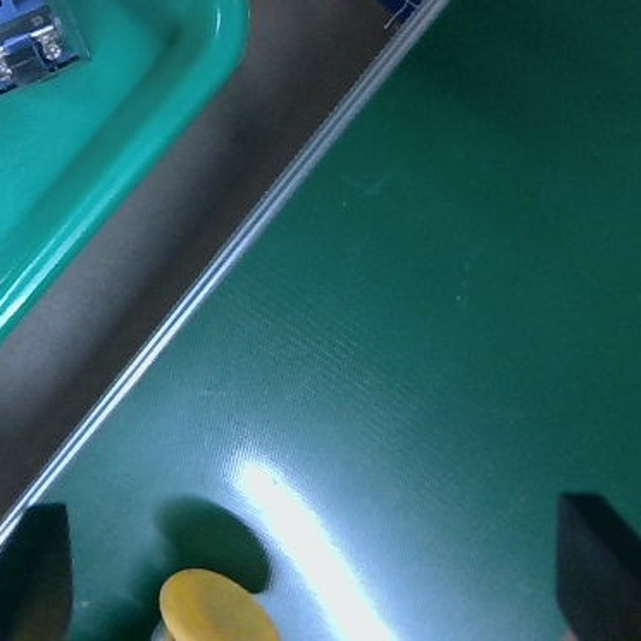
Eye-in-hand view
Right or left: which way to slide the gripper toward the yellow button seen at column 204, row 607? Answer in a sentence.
Relative to the end effector, the yellow button seen at column 204, row 607 falls on the left.
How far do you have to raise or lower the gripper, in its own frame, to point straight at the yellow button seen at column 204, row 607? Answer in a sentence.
The TCP, moving up or down in gripper coordinates to center on the yellow button seen at column 204, row 607, needs to go 5.1 cm down.
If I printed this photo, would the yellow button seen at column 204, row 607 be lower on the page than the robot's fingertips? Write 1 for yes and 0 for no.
1.
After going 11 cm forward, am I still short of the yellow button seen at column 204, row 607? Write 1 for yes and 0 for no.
0
